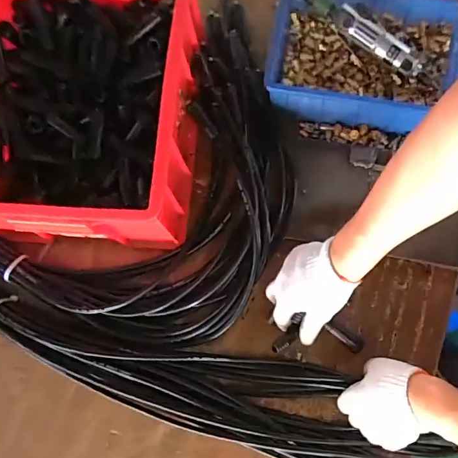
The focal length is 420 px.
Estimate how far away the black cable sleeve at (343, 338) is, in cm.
61.2
